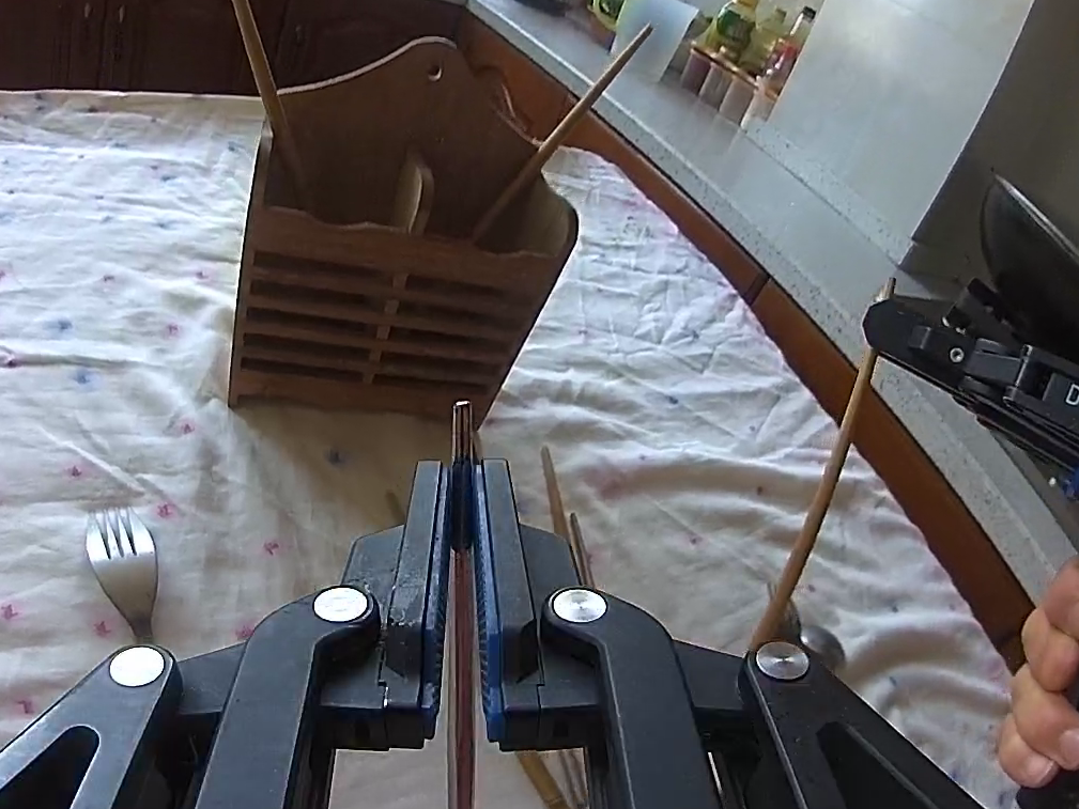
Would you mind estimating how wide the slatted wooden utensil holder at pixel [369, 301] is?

14.7 centimeters

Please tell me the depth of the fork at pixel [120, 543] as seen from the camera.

23.3 centimeters

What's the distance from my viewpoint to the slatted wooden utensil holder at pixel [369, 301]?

30.2 centimeters

